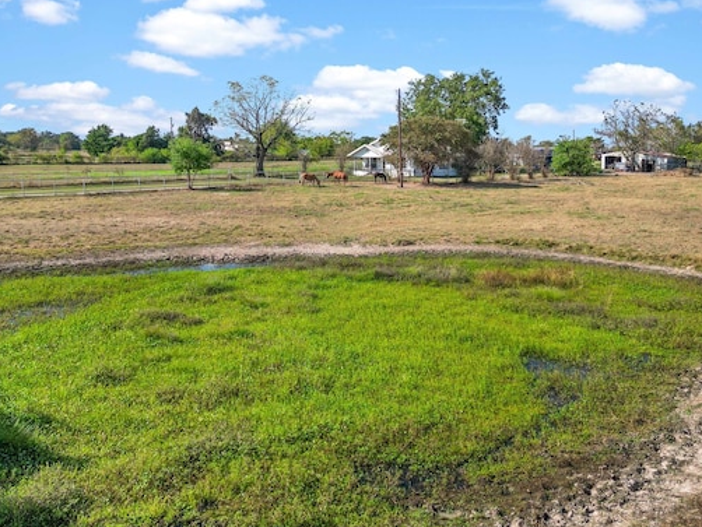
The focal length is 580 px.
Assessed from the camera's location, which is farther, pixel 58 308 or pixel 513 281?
pixel 513 281

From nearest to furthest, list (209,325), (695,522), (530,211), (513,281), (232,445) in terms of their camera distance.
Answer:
(695,522) < (232,445) < (209,325) < (513,281) < (530,211)

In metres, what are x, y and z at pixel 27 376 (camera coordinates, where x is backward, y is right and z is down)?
(-8.48, -4.80, 1.68)

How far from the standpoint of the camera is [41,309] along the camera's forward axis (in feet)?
41.0

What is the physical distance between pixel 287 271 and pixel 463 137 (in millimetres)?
38253

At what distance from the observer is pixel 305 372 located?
29.2 feet

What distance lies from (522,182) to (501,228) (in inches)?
1373

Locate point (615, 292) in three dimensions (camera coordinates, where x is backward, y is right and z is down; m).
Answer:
(-14.49, 6.45, 0.71)

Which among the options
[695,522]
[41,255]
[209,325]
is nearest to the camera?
[695,522]

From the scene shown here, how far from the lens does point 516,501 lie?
6114 mm

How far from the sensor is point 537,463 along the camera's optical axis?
22.4ft

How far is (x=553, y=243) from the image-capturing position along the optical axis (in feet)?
69.4

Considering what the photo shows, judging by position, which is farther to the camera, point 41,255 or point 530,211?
point 530,211

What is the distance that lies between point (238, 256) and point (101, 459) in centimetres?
1305

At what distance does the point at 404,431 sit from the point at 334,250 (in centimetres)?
1318

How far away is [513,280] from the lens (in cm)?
1544

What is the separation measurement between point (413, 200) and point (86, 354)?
29.7 metres

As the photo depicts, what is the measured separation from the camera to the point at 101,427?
280 inches

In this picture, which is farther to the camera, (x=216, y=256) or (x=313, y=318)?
(x=216, y=256)

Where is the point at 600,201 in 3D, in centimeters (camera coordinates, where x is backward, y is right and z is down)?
(-3600, 1515, -375)

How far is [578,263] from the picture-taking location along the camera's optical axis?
1829cm

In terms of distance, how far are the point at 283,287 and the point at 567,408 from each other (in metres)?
7.97

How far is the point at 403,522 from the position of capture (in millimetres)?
5681
